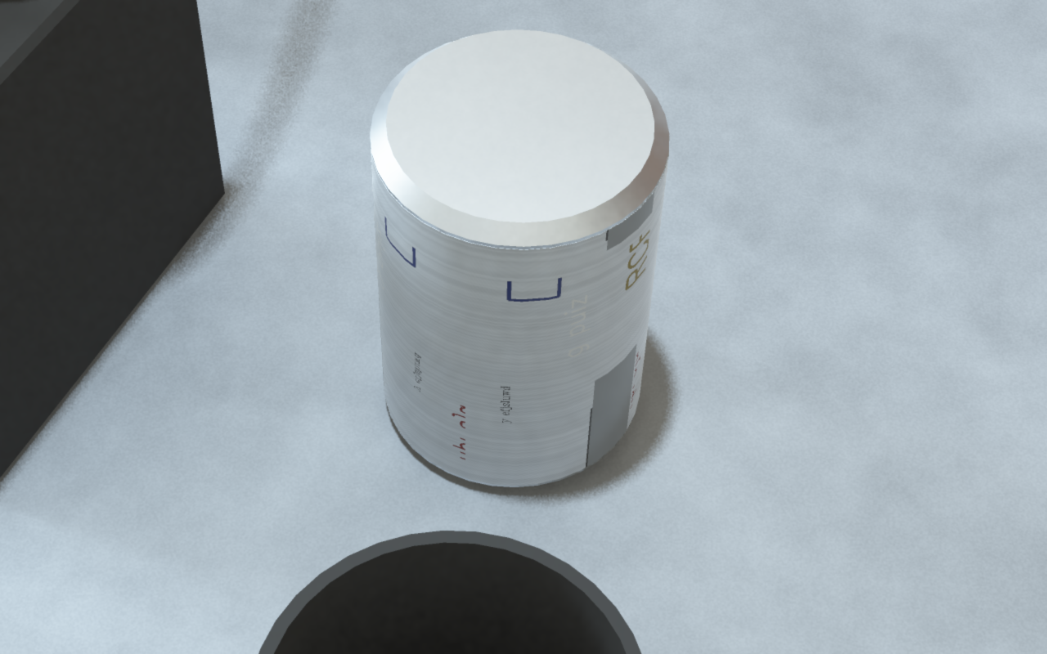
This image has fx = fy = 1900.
**Question:** Using depth, how far is pixel (650, 227) from the can located at (516, 252)? In centimetres, please. Use a full sentence.
**Answer:** The segment joining pixel (650, 227) and the can located at (516, 252) has a length of 4.1 cm.

**Question:** Using depth, how far is pixel (314, 562) from pixel (551, 558)? In centimetres, please. Use a full sentence.
**Answer:** The segment joining pixel (314, 562) and pixel (551, 558) has a length of 13.5 cm.

**Question:** Using depth, how far is pixel (33, 56) from pixel (213, 198)? In centimetres, please. Use a full sentence.
**Answer:** The segment joining pixel (33, 56) and pixel (213, 198) has a length of 12.8 cm.

**Question:** Using depth, how far is pixel (25, 447) from pixel (562, 604)? In centimetres, please. Use a full sentence.
**Answer:** The segment joining pixel (25, 447) and pixel (562, 604) has a length of 20.1 cm.

**Question:** Pixel (25, 447) is how far from the camera? In centimetres, please. Use a full sentence.
**Answer:** In camera coordinates, pixel (25, 447) has a depth of 53.5 cm.

